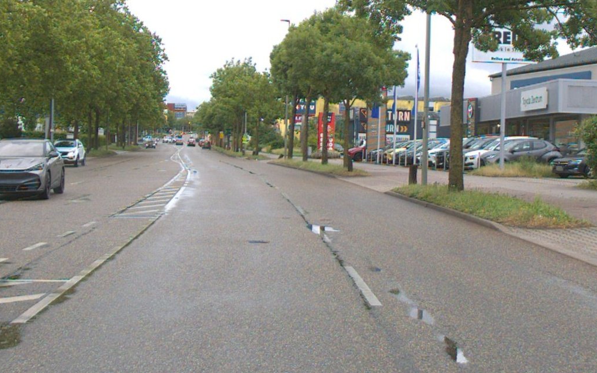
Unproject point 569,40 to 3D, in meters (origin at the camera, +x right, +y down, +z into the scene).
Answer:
(7.11, -3.65, 24.69)

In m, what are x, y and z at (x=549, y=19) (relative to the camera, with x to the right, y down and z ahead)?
(7.13, -4.53, 26.71)

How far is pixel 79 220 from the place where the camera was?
19.3 m

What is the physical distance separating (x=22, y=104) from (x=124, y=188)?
44183 millimetres

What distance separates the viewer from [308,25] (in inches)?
2033

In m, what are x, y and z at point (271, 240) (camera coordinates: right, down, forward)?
(-0.44, 0.85, 15.57)

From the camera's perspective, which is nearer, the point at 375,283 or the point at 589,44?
the point at 375,283

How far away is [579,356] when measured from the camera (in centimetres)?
730

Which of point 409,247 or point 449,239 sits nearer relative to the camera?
point 409,247

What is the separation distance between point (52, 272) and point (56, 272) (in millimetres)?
68

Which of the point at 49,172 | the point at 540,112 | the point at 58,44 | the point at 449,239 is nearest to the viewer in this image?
the point at 449,239

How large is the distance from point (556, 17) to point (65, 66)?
36086 millimetres

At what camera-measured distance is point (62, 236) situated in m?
16.4

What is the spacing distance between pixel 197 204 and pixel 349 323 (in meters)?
16.4

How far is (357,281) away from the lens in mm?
11174

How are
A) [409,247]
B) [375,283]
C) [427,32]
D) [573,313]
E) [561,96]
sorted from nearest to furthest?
1. [573,313]
2. [375,283]
3. [409,247]
4. [427,32]
5. [561,96]

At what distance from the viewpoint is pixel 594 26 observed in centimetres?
2396

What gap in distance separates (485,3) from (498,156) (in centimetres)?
2008

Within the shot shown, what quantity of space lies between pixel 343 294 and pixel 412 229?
7.87 metres

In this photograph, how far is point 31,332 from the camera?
816cm

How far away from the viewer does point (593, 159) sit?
31.3m

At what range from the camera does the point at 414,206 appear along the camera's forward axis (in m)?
24.2

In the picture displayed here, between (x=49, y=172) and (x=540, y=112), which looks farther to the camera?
(x=540, y=112)
